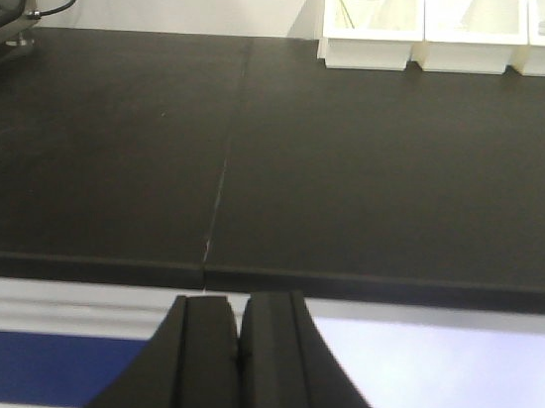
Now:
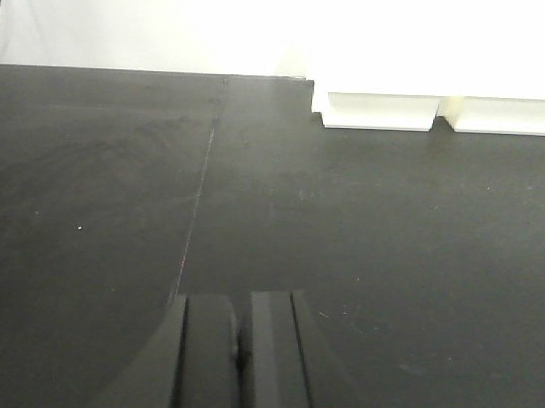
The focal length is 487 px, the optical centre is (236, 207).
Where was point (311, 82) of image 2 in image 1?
[317, 40]
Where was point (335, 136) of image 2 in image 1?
[334, 73]
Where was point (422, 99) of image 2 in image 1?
[398, 45]
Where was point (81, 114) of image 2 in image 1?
[146, 58]
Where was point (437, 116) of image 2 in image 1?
[410, 60]
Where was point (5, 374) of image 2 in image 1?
[137, 169]
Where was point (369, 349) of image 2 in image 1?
[344, 165]
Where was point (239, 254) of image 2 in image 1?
[266, 128]
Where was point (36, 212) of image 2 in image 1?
[131, 107]
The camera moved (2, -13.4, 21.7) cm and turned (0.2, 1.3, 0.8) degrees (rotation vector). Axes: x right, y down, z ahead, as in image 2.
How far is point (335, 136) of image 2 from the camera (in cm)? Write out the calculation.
Match in image 1: (334, 73)
Lens distortion: small
Corrected for the turn = (334, 73) rotated by (-0.2, -1.3, -0.8) degrees = (321, 74)
Shift in y = 74 - 136 = -62 px
Pixels from centre = 74 - 207 = -133 px
Depth = (focal length * move down - pixels from centre * move ahead) / shift = (487 * (-13.4) - (-133) * 21.7) / (-62) = (-6525.8 - (-2886.1)) / (-62) = -3639.7 / (-62) = 58.7 cm
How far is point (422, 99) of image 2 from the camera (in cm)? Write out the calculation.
Match in image 1: (398, 45)
Lens distortion: small
Corrected for the turn = (398, 45) rotated by (-0.2, -1.3, -0.8) degrees = (383, 46)
Shift in y = 46 - 99 = -53 px
Pixels from centre = 46 - 207 = -161 px
Depth = (focal length * move down - pixels from centre * move ahead) / shift = (487 * (-13.4) - (-161) * 21.7) / (-53) = (-6525.8 - (-3493.7)) / (-53) = -3032.1 / (-53) = 57.2 cm
